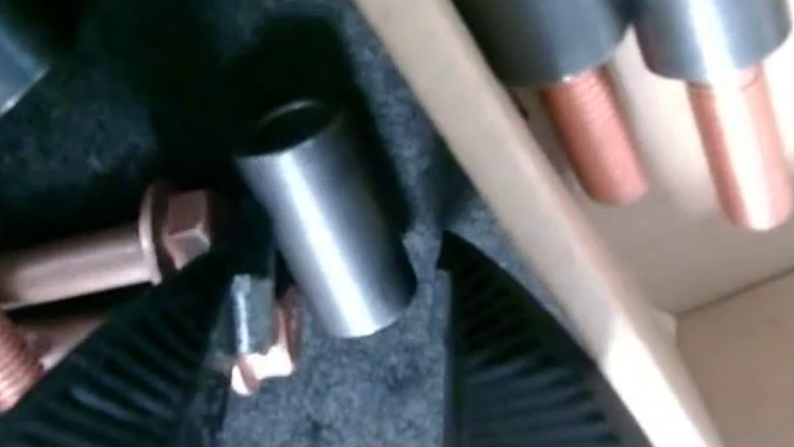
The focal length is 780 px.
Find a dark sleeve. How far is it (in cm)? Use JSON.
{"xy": [317, 198], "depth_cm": 11.9}
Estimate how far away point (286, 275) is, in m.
0.135
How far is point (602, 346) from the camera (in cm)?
9.5
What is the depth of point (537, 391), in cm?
9.3
